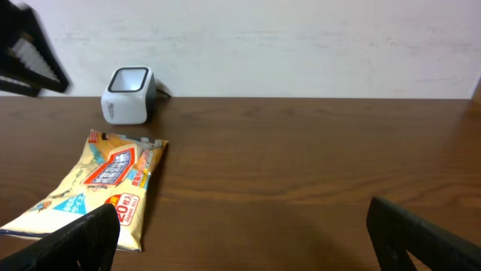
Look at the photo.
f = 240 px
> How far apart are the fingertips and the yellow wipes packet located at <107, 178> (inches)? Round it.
About 11 in.
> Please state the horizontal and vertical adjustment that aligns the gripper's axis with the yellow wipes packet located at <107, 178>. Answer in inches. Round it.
Left 6 in, then down 4 in.
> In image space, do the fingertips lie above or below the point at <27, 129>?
Below.
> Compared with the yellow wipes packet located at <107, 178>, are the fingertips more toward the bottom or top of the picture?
Bottom.
